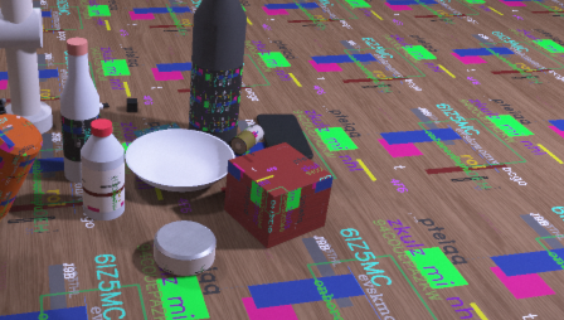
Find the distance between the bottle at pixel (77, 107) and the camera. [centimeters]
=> 100.4
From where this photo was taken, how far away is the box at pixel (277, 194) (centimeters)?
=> 94.8
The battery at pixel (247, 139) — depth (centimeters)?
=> 119.4
